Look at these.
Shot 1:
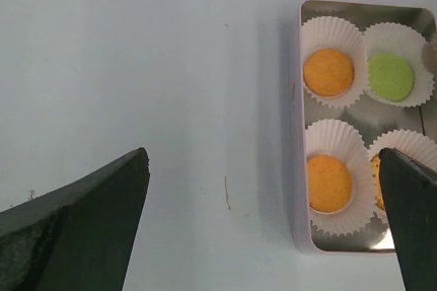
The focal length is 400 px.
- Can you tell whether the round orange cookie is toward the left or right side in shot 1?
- Right
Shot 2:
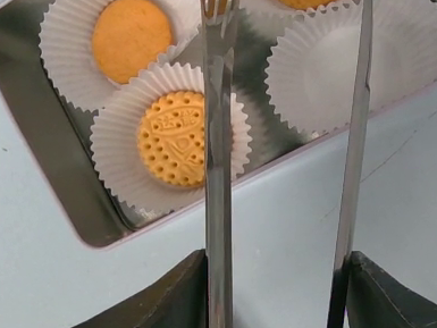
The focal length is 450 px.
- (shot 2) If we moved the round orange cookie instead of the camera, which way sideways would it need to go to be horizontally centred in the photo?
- Right
